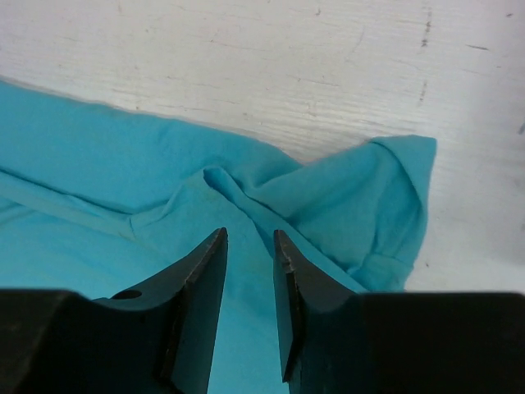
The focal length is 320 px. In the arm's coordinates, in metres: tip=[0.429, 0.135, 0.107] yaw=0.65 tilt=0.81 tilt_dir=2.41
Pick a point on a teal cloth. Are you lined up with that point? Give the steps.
Teal cloth: at (111, 192)
Spot straight below the gripper: (273, 217)
Error right in the image ≈ -0.132 m
Error up in the image ≈ 0.013 m
Image right, in the arm's axes = (cos(yaw), sin(yaw)) = (cos(0.65), sin(0.65)) = (0.796, 0.605)
Image up, in the arm's axes = (-sin(yaw), cos(yaw)) = (-0.605, 0.796)
Move = error right × image right + error up × image up = -0.132 × (0.796, 0.605) + 0.013 × (-0.605, 0.796) = (-0.113, -0.070) m
Goal = tip + move = (0.429, 0.135) + (-0.113, -0.070) = (0.316, 0.065) m
Distance to move = √((-0.113)² + (-0.070)²) = 0.133 m
Lined up (within 0.02 m)? 0.133 ≥ 0.02, so no
